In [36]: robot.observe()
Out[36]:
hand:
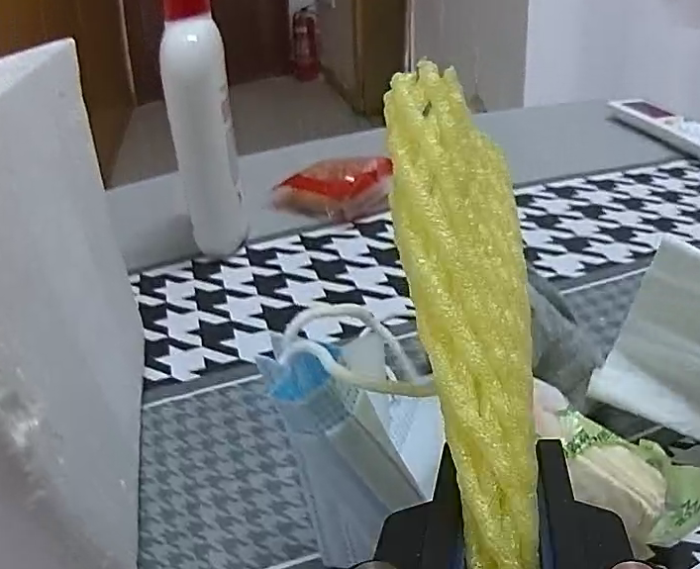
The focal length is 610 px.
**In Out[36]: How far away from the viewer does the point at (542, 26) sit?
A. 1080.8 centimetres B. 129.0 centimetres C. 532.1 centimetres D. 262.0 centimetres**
B

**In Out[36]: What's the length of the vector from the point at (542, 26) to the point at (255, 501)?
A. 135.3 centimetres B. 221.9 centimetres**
A

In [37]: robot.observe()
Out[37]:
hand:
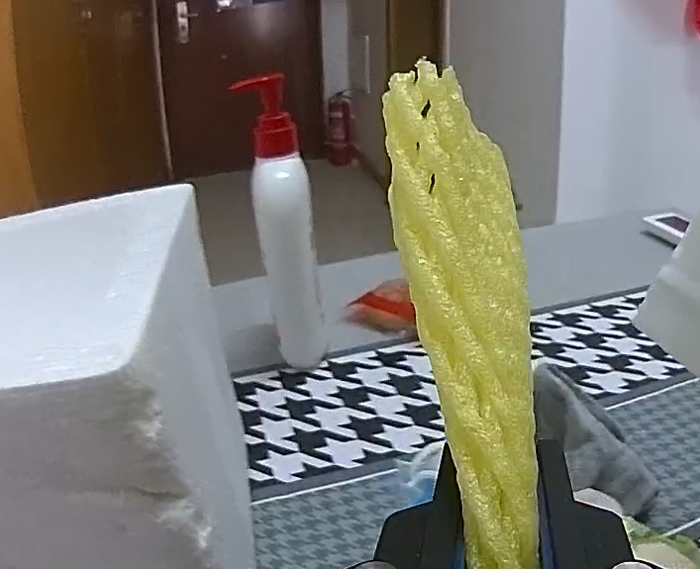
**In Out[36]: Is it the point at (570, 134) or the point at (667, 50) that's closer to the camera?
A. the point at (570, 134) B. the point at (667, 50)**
A

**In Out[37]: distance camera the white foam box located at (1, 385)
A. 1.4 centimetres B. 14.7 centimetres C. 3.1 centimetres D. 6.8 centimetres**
B

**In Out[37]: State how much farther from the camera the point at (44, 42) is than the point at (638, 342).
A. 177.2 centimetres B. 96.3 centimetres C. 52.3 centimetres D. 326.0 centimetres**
B

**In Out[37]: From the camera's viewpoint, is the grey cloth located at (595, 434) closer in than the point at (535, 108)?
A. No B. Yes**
B

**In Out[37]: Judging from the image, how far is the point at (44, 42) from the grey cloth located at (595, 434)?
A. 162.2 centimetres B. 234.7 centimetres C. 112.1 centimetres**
A

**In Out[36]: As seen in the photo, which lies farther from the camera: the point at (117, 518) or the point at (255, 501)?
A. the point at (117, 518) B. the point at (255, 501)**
B

